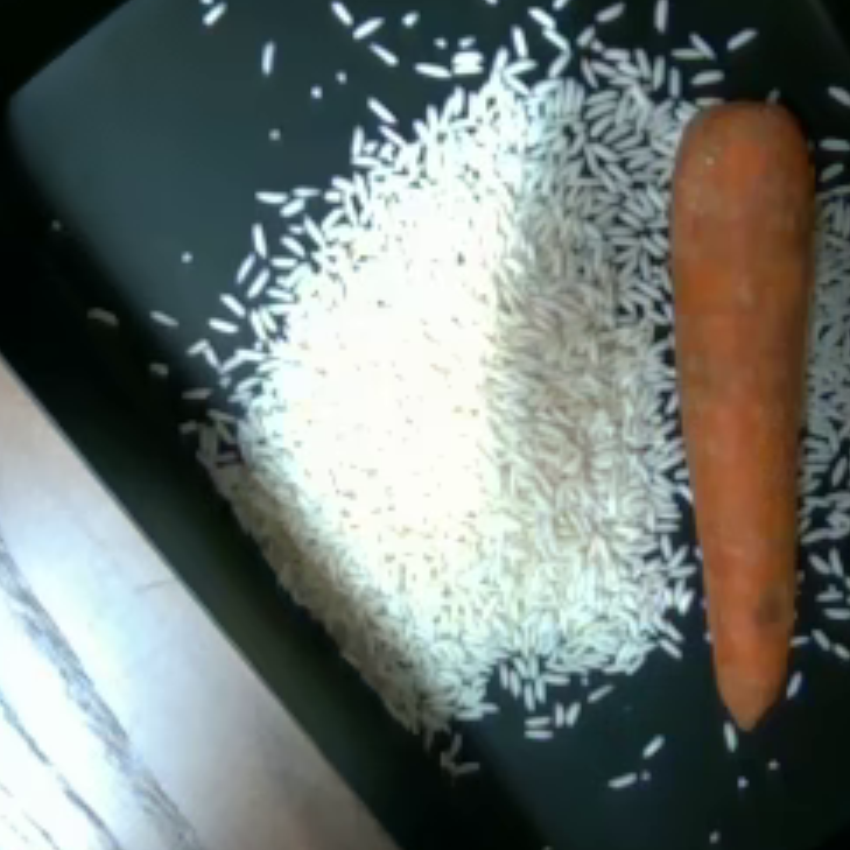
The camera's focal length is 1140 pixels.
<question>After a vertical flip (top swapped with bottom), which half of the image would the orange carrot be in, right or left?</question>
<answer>Right.</answer>
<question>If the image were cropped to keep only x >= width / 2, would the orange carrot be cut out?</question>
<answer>No.</answer>
